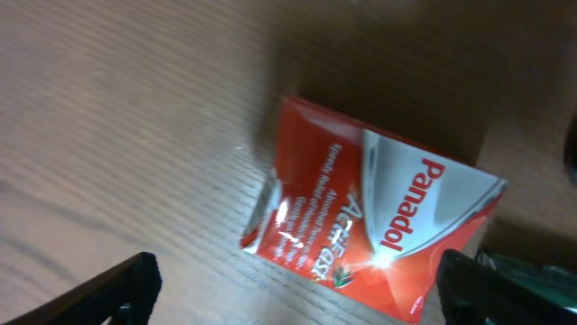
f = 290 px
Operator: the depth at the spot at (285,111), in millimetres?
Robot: Depth: 108 mm.
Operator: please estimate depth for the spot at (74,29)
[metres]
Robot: 0.148 m.
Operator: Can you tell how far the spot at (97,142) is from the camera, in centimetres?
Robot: Estimated at 16.3 cm.
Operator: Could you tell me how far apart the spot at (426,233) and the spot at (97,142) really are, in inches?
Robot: Just about 6.8 in.
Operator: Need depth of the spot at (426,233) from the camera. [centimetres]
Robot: The camera is 10.8 cm from the spot at (426,233).
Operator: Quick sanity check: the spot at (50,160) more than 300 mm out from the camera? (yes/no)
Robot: no
